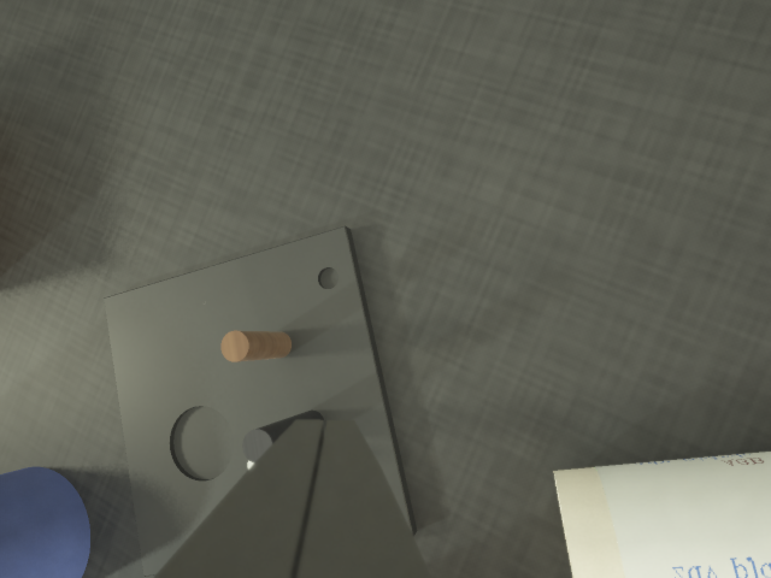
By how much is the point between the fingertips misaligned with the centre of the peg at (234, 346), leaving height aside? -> 7.5 centimeters
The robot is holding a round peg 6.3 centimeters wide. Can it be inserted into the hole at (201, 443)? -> no
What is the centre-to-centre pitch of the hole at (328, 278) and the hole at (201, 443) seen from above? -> 10.3 centimeters
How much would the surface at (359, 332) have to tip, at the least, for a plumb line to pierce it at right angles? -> 0 degrees
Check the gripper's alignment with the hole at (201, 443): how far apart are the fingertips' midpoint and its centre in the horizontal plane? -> 11.7 centimeters
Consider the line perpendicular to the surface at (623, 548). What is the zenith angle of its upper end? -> 21 degrees
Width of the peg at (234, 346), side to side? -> 1.3 centimeters
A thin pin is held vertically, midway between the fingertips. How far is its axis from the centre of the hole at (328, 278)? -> 7.0 centimeters
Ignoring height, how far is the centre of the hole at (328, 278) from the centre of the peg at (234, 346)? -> 4.0 centimeters
